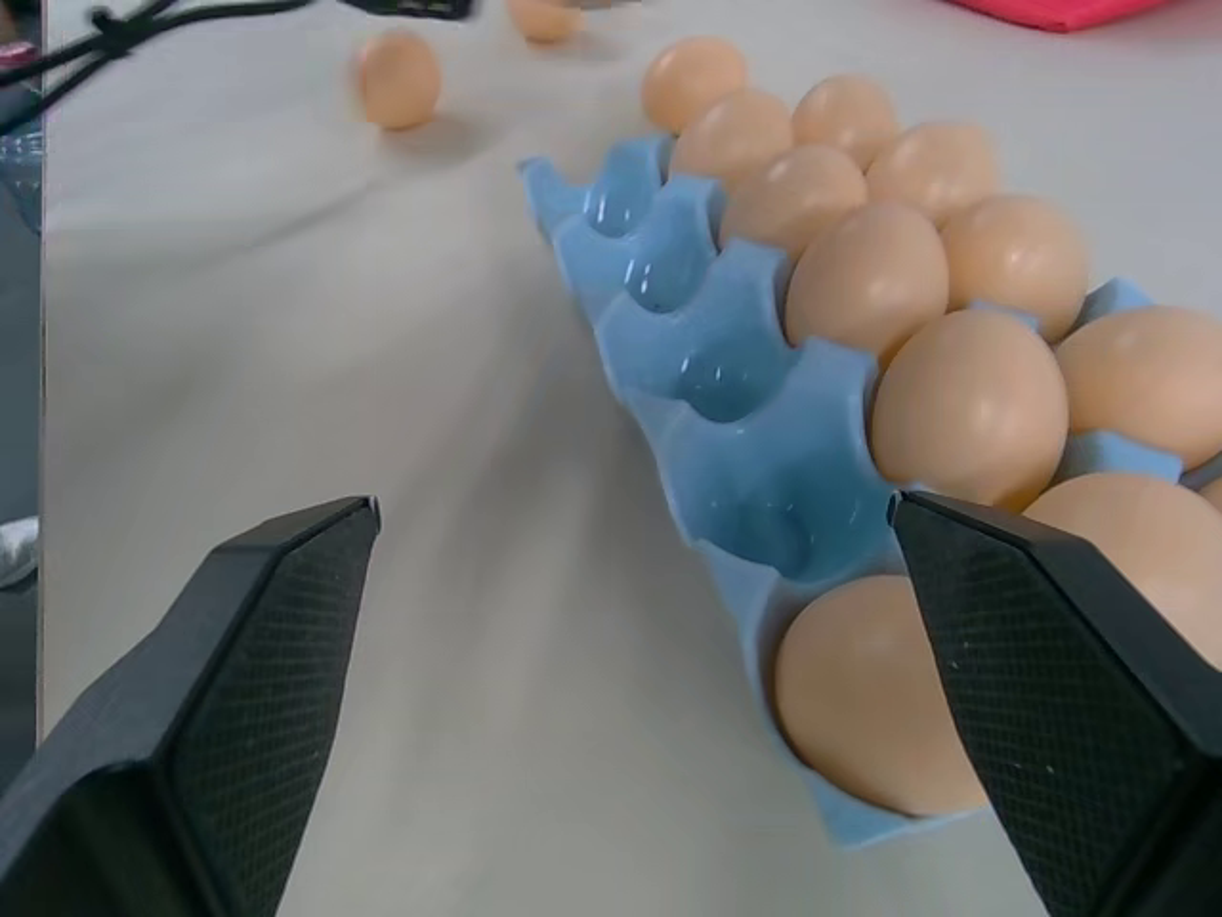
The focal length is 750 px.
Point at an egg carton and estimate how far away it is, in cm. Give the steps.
Position in the image: (753, 421)
Endpoints: (676, 520), (863, 434)
Apparent span = √((863 - 676)² + (520 - 434)²) = 206 px
Real span ≈ 4.5 cm
Distance from the camera = focal length × real span / apparent span = 750 × 4.5 / 206 = 16.4 cm
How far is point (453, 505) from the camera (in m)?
0.19
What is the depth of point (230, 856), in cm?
6.1
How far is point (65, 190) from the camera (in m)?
0.32
